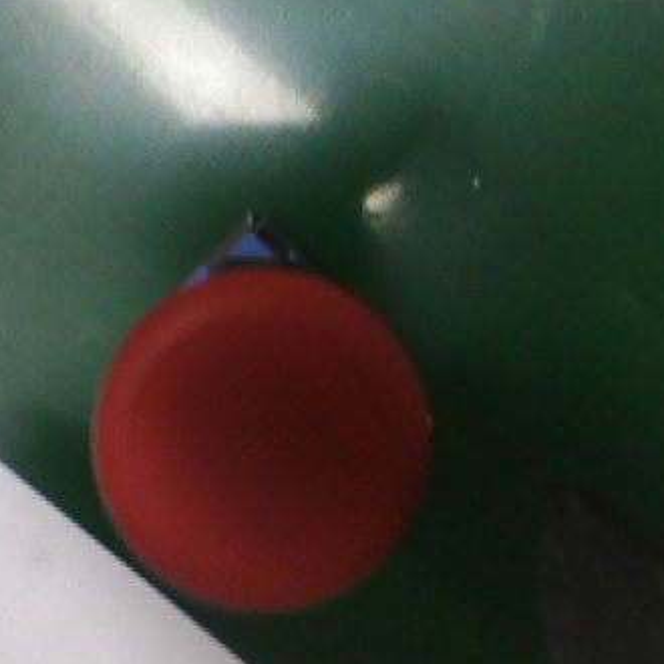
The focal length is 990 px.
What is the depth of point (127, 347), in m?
0.117
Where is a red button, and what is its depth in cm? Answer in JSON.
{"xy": [264, 425], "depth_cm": 11.0}
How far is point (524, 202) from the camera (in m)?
0.177
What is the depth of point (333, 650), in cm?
19.1
